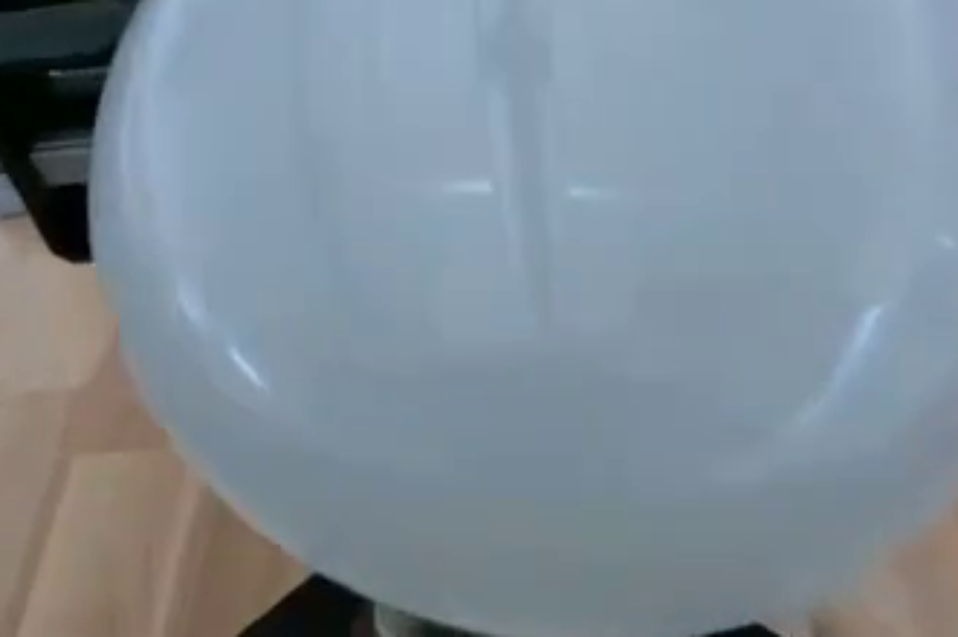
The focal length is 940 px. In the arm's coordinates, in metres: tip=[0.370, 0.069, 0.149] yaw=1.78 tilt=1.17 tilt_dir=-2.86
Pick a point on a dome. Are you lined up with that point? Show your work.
Dome: at (586, 241)
Going straight down, the gripper lands at: (490, 584)
Offset right in the image ≈ 0.012 m
Offset up in the image ≈ -0.005 m, ignoring height (the point only appears above the landing spot because of the viewpoint)
Image right, in the arm's axes = (cos(yaw), sin(yaw)) = (cos(1.78), sin(1.78)) = (-0.208, 0.978)
Image up, in the arm's axes = (-sin(yaw), cos(yaw)) = (-0.978, -0.208)
Move = offset right × image right + offset up × image up = 0.012 × (-0.208, 0.978) + (-0.005) × (-0.978, -0.208) = (0.002, 0.013) m
Target = tip + move = (0.370, 0.069) + (0.002, 0.013) = (0.372, 0.082) m
Distance to move = √(0.002² + 0.013²) = 0.013 m
Lined up (within 0.02 m)? 0.013 < 0.02, so yes
